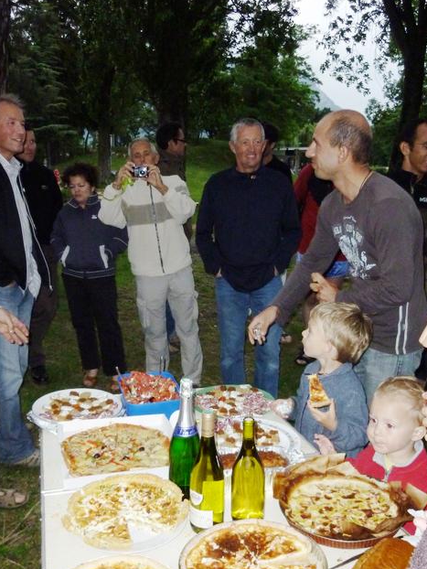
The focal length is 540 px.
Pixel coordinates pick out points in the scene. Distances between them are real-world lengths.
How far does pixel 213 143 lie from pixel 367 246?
102 ft

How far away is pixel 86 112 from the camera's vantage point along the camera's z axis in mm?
27315

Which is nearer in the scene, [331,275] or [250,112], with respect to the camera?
[331,275]

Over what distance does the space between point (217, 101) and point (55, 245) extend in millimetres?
9692

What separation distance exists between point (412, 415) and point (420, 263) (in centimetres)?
95

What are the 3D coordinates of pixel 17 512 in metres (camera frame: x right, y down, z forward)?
(-1.36, 1.58, 3.65)

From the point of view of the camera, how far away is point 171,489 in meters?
2.08

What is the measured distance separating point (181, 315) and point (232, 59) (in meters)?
9.07

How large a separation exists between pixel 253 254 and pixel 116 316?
1.73 m

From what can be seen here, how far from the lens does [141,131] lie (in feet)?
127

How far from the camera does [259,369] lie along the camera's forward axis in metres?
4.76

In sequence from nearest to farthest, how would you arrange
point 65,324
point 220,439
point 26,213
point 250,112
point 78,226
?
point 220,439 < point 26,213 < point 78,226 < point 65,324 < point 250,112

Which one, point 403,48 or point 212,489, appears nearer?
point 212,489

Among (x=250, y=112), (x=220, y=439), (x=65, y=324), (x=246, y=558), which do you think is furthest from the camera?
(x=250, y=112)

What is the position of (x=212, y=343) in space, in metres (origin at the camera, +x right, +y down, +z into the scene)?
(-0.01, 0.79, 7.12)

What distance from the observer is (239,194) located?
465 cm

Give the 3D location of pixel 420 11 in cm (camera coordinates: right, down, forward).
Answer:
(501, -660, 1329)

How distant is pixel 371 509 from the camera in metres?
1.98

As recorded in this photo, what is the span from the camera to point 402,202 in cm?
289

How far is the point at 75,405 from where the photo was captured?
3.01 meters

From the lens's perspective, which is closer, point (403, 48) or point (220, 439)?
point (220, 439)

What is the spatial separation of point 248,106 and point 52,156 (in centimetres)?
1149

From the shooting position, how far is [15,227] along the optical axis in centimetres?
381
